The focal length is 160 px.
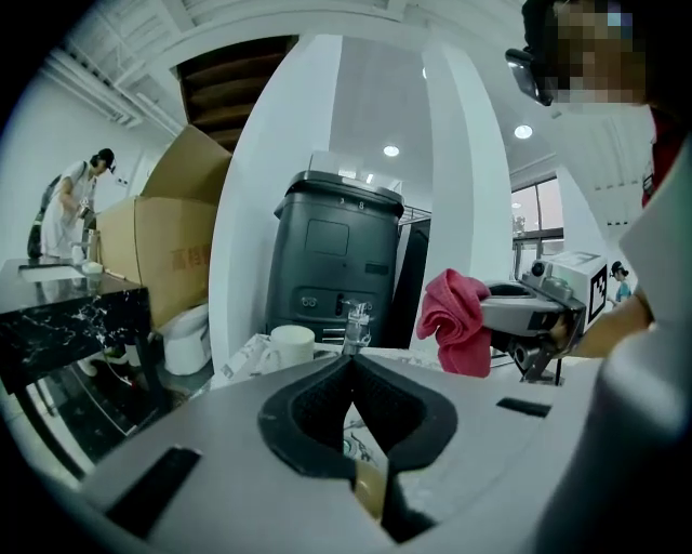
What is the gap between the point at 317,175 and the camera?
52.5 centimetres

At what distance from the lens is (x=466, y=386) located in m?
0.05

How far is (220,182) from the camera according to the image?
1.805 feet

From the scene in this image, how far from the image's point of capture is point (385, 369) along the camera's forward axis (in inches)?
3.52

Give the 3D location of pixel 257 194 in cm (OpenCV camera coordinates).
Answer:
(-41.6, -38.0, 65.7)

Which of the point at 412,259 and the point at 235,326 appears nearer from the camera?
the point at 235,326

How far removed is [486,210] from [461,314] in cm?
49.2

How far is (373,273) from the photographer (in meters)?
0.67

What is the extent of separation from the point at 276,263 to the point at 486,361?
2.150 feet

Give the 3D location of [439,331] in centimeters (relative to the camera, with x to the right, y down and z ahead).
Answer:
(8.4, 5.1, 13.4)

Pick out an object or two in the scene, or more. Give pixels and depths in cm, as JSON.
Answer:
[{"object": "white mug", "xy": [291, 347], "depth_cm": 25.5}, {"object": "dark bin", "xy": [335, 260], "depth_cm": 61.0}]

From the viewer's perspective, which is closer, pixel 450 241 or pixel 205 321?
pixel 450 241

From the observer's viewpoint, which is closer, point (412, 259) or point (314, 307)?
point (314, 307)

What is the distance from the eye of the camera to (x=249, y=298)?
718 mm

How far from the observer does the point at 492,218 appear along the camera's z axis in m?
0.40

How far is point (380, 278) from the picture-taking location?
0.68 metres

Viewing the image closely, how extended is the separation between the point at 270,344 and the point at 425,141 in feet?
13.60

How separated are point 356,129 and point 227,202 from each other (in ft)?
11.00
